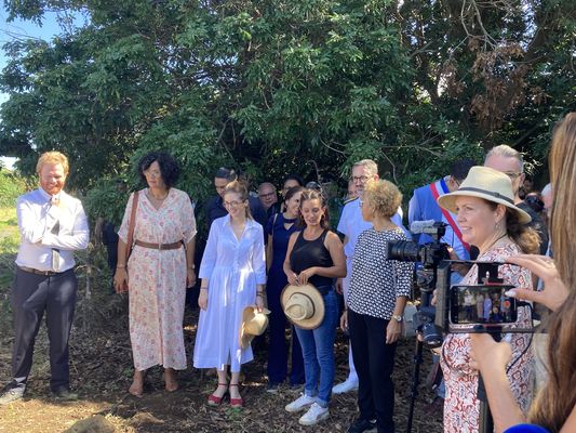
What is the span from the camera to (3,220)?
29266 millimetres

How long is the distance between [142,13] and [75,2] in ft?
6.25

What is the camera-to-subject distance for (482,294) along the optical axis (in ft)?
5.35

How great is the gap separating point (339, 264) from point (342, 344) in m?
2.18

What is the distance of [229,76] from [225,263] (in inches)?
111

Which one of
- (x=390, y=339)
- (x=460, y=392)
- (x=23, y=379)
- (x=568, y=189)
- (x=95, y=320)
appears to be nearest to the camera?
(x=568, y=189)

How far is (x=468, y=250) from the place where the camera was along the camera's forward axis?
4468 millimetres

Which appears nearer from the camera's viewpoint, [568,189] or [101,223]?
[568,189]

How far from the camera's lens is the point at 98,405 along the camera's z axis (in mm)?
4917

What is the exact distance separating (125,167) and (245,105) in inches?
74.1

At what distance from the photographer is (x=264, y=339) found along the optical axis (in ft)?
20.8

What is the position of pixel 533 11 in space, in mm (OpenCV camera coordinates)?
(3025, -2525, 6929)

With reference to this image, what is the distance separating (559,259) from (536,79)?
6.72 metres

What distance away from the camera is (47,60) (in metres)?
7.48

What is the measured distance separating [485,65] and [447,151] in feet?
3.73

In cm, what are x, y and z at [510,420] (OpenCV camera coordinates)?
(61, 56, 154)

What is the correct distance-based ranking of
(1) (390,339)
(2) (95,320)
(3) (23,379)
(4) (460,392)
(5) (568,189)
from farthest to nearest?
(2) (95,320)
(3) (23,379)
(1) (390,339)
(4) (460,392)
(5) (568,189)

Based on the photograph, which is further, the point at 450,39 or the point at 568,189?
the point at 450,39

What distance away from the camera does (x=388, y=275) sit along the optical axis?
4.08m

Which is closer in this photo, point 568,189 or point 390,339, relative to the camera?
point 568,189

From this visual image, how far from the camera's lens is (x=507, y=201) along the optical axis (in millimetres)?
2601

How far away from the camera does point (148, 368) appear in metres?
5.32

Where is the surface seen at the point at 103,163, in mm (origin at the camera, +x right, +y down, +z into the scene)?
(-2426, -688, 7306)
